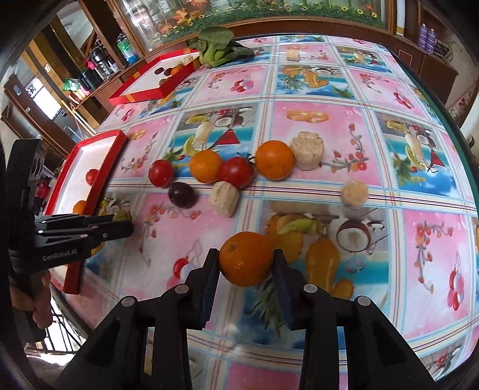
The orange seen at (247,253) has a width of 33 mm.
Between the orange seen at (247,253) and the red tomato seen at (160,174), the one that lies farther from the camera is the red tomato.
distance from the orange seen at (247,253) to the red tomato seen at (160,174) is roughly 141 mm
